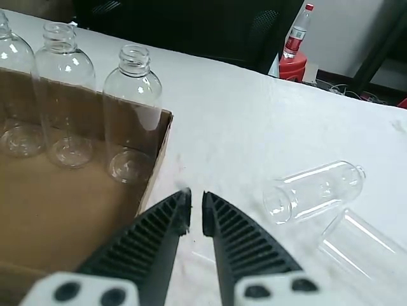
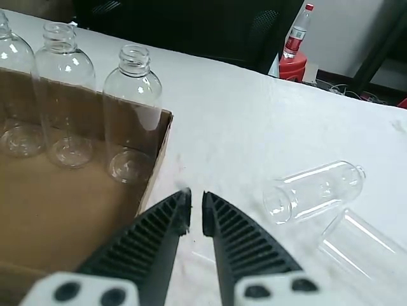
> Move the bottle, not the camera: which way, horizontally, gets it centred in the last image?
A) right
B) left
A
